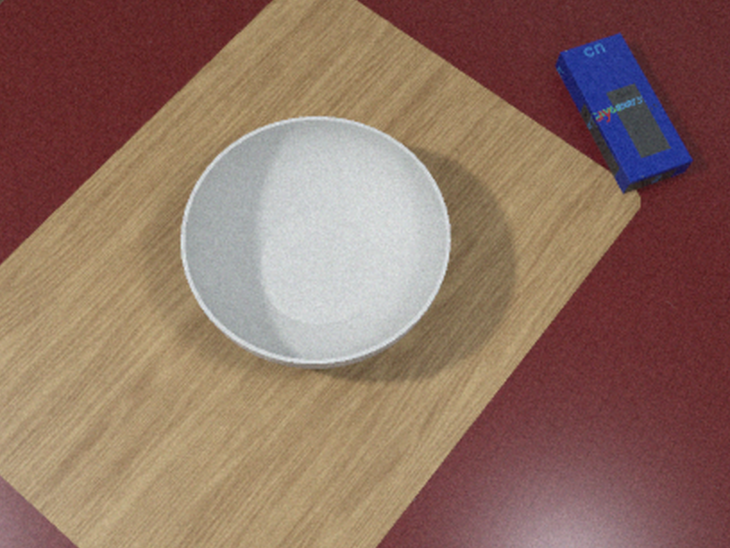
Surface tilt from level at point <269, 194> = 37°
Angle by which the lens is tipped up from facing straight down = 22°
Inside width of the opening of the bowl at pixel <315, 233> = 21.6 cm
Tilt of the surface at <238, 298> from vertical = 54°
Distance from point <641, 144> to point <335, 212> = 29.1 cm
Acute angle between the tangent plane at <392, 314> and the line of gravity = 50°
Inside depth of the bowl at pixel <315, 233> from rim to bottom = 7.4 cm
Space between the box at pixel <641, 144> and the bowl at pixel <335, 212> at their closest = 18.5 cm
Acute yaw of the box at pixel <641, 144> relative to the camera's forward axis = 24°
